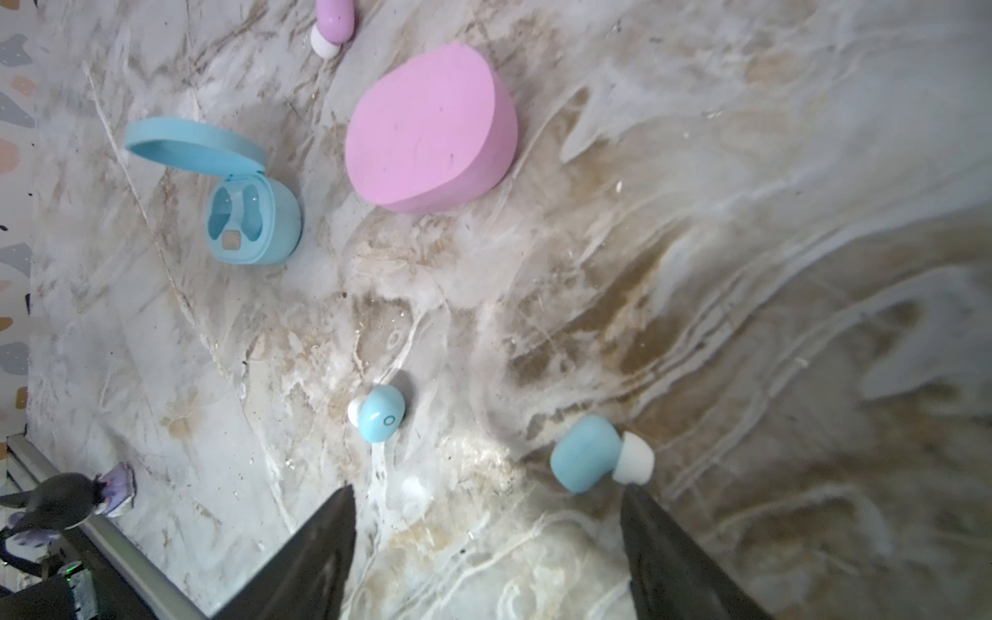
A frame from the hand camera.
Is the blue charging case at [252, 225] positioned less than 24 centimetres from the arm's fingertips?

Yes

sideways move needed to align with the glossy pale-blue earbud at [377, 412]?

4.0 centimetres left

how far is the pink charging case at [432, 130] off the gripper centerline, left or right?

1.5 centimetres left

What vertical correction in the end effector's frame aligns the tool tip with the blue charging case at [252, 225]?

4.6 centimetres up

